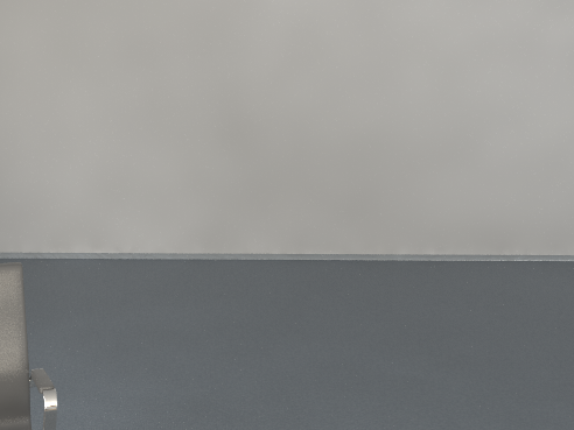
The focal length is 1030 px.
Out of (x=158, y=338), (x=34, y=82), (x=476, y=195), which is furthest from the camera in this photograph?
(x=476, y=195)

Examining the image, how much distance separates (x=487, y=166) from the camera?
6.76 metres

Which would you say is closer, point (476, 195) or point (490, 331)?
point (490, 331)

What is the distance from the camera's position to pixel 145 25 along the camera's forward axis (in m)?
6.26

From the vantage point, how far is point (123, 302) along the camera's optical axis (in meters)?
5.93

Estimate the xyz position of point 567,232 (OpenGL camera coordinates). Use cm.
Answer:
(181, -11, -695)

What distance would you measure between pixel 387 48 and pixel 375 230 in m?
1.18

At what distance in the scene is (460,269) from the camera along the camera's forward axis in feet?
22.1

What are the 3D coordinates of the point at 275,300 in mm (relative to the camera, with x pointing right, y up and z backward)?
(-68, -497, -6081)

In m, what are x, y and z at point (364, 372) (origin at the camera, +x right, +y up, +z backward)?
(0.38, -0.78, -5.20)

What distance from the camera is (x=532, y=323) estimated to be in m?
5.92

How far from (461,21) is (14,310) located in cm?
394

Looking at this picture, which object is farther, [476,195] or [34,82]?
[476,195]

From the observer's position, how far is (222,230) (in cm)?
670

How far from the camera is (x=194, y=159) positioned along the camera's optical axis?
6.54m

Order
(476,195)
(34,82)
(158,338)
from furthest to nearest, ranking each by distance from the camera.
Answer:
(476,195), (34,82), (158,338)

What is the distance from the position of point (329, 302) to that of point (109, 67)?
77.6 inches

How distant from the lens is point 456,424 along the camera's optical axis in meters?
4.73

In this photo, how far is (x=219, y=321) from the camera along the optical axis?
18.8 ft

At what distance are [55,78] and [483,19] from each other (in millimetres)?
2658

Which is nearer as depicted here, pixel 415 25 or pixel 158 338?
pixel 158 338

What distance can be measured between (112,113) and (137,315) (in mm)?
1381

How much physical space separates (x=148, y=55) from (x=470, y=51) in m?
1.99
